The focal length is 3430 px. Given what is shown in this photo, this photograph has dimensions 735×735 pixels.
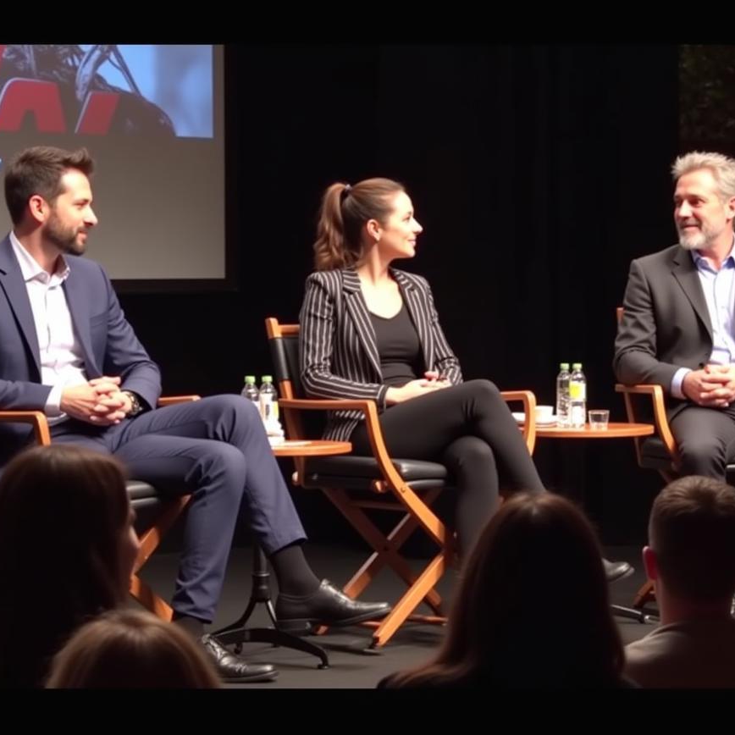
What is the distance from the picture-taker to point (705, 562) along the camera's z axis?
4878 millimetres

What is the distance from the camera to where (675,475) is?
429 inches

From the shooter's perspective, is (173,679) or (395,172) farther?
(395,172)

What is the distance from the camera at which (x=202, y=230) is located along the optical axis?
1426 centimetres

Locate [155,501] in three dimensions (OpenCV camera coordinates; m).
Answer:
(-0.56, 0.36, 9.07)

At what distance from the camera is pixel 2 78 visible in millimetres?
13135

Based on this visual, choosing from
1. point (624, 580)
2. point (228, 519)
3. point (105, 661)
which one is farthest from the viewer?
point (624, 580)

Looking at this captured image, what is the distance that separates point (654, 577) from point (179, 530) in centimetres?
935

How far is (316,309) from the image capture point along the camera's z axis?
421 inches

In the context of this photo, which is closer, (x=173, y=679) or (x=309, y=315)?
(x=173, y=679)

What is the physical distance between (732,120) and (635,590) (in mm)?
3653

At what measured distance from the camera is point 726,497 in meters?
5.10

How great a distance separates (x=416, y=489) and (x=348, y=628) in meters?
1.03

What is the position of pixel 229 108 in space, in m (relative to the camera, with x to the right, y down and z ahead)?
(-0.58, -1.08, 14.26)

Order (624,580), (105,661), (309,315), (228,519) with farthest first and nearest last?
(624,580), (309,315), (228,519), (105,661)

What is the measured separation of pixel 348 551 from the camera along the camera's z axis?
14446 millimetres

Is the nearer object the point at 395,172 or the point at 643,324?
the point at 643,324

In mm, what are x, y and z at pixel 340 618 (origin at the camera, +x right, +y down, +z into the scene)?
(-73, 689, 9414)

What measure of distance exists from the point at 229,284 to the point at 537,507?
32.3 feet

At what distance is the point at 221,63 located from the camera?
14126 mm

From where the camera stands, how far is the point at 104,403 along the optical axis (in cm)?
927

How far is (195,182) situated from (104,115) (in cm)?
68

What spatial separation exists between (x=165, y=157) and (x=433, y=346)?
10.6 ft
